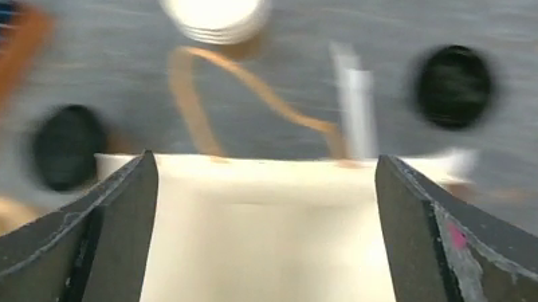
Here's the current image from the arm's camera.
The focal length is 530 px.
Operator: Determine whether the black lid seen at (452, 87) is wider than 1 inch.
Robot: yes
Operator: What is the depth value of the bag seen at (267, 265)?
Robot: 21 inches
